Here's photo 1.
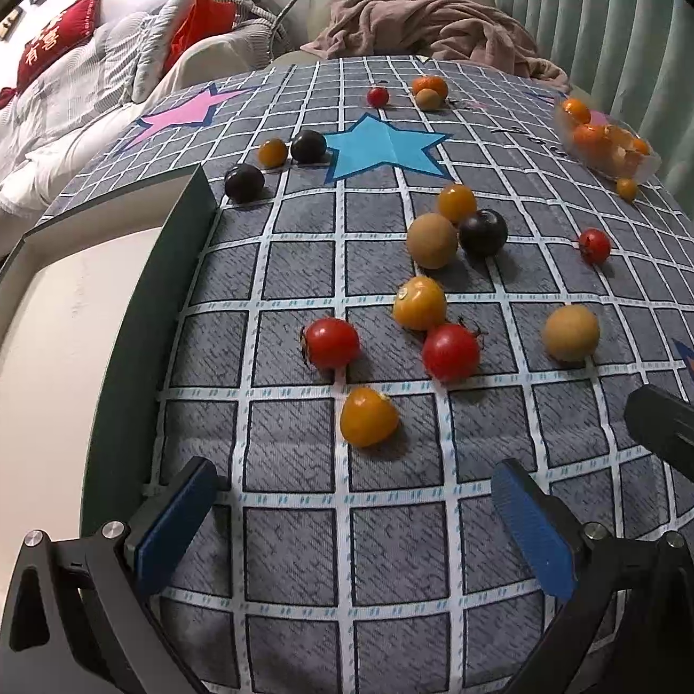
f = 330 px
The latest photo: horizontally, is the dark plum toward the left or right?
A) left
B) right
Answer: B) right
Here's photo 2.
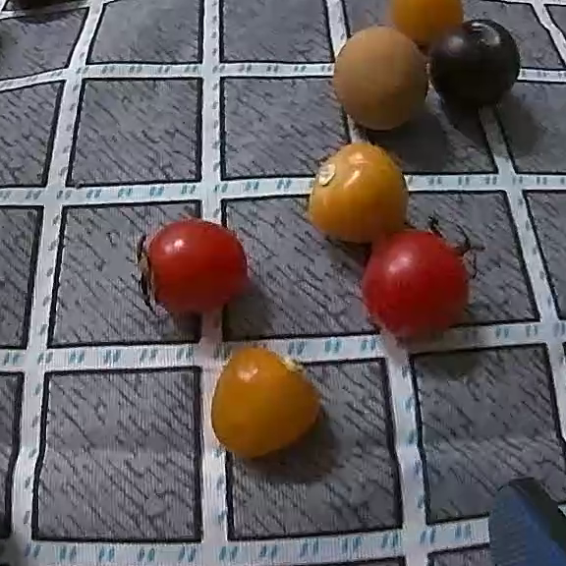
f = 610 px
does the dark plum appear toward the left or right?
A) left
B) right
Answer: B) right
